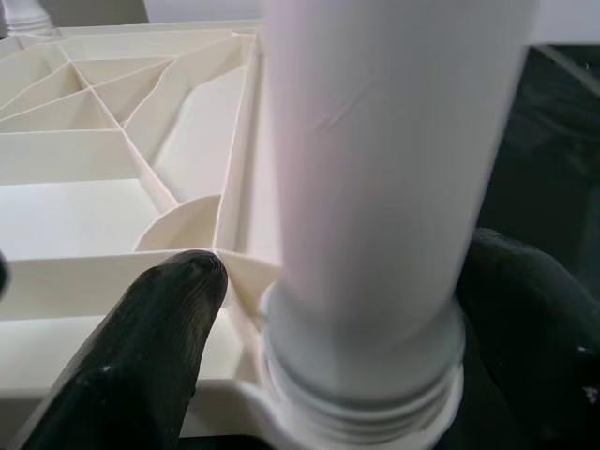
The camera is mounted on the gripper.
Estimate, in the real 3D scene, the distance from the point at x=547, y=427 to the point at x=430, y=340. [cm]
About 2.1 cm.
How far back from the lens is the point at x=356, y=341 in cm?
About 7.0 cm.
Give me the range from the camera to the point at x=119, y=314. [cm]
About 6.6 cm.
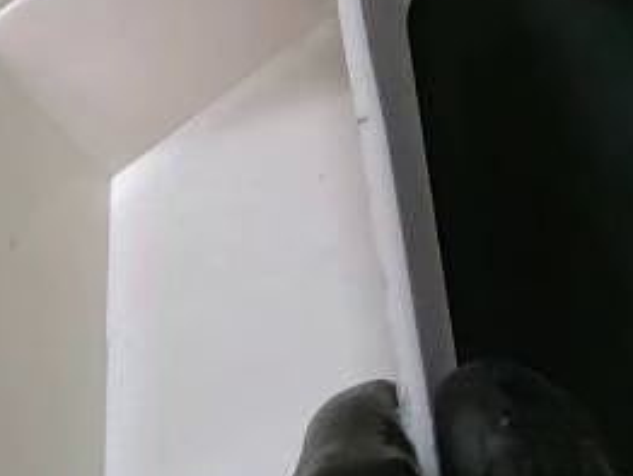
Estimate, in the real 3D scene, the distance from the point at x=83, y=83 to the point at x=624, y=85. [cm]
About 8.4 cm.
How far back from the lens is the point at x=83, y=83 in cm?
About 16.5 cm.
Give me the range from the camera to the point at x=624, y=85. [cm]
About 14.3 cm.
